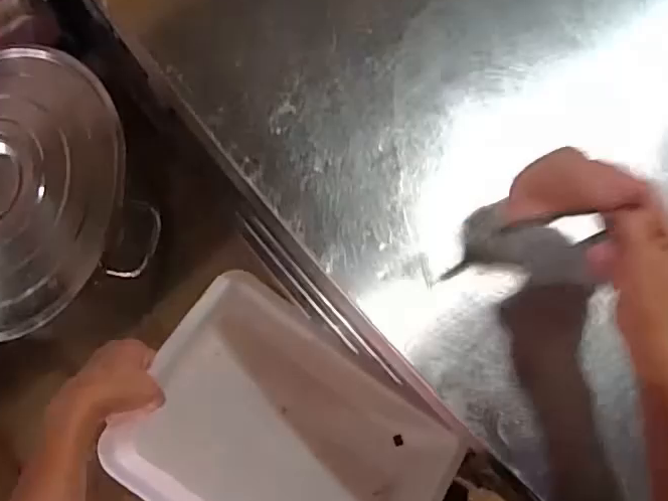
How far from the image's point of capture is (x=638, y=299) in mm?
381

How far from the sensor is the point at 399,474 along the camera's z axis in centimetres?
65.8

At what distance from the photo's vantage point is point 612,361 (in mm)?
485

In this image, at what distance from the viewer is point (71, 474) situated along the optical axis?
43.4cm

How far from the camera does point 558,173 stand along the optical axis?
43.2cm

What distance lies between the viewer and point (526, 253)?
50.7 cm

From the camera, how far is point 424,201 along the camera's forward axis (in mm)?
510

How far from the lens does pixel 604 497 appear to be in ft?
1.477

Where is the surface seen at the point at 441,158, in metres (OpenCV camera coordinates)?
(0.091, -0.078, 0.520)

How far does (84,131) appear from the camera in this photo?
84.1cm
